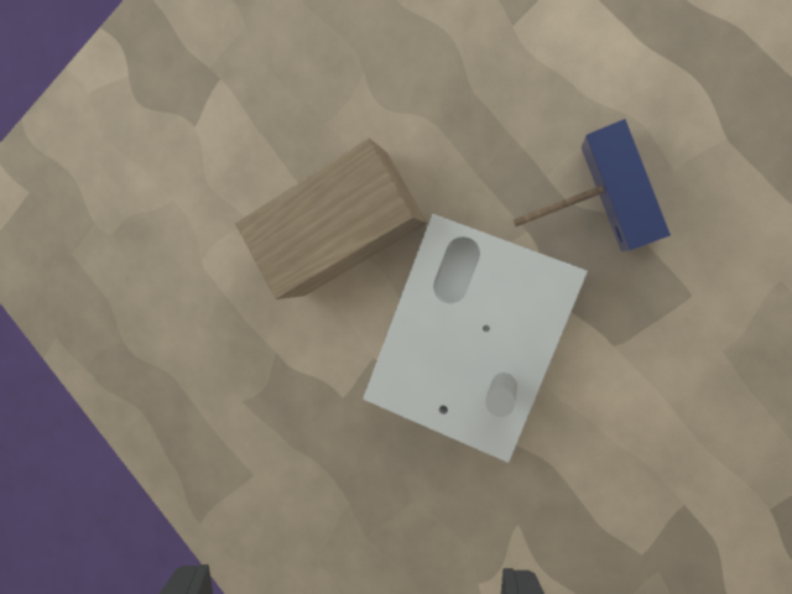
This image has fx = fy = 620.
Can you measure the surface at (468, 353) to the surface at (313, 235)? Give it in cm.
About 12.9 centimetres.
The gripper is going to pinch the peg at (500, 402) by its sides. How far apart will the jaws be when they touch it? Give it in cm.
About 1.7 centimetres.
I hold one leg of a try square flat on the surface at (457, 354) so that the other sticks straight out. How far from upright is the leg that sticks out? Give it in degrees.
About 0 degrees.
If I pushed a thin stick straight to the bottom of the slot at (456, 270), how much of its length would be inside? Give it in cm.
About 1.5 centimetres.
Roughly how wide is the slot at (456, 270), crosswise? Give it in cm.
About 2.3 centimetres.
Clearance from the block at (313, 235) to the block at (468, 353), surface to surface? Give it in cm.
About 0.5 centimetres.
